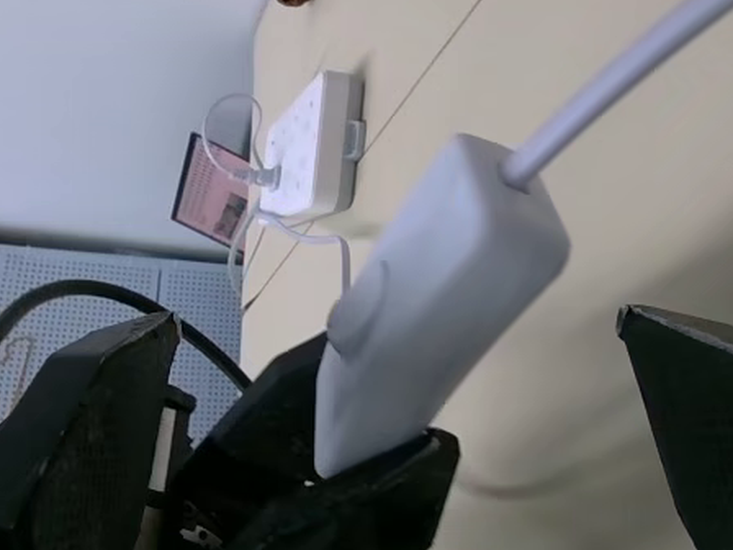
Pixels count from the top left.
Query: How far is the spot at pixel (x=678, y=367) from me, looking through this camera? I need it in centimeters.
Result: Around 8.7 centimeters.
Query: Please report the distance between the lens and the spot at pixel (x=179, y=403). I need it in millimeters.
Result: It's roughly 158 millimeters from the lens.
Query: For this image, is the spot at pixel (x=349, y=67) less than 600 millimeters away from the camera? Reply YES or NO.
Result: YES
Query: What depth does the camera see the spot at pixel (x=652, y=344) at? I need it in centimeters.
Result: 9.3 centimeters or so.
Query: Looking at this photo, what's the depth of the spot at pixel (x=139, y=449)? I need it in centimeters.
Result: Approximately 8.2 centimeters.
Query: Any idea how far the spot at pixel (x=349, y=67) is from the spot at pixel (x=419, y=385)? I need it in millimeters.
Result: approx 387 millimeters
